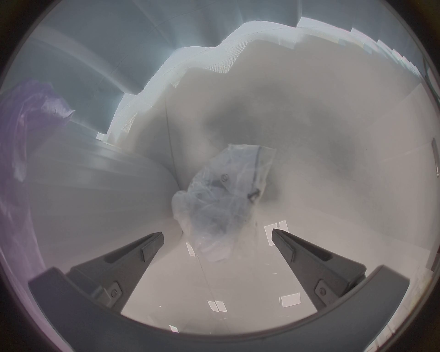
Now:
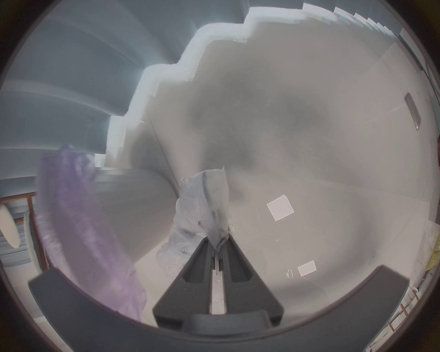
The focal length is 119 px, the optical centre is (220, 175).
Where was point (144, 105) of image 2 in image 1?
[164, 90]
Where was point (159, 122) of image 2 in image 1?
[176, 111]
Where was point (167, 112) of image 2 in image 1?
[188, 101]
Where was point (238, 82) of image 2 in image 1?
[285, 85]
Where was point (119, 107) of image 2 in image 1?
[135, 84]
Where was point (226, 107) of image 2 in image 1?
[266, 109]
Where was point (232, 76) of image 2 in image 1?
[278, 77]
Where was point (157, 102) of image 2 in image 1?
[179, 89]
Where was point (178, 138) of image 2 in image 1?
[194, 135]
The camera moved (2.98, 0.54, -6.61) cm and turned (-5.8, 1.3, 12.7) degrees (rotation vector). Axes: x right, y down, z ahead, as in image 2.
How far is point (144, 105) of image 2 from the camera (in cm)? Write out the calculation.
Same point in image 1: (164, 90)
Lens distortion: too large to triangulate
Estimated depth ≈ 29.2 cm
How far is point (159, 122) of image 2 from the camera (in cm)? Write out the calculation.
Same point in image 1: (176, 111)
Lens distortion: too large to triangulate
Estimated depth ≈ 27.5 cm
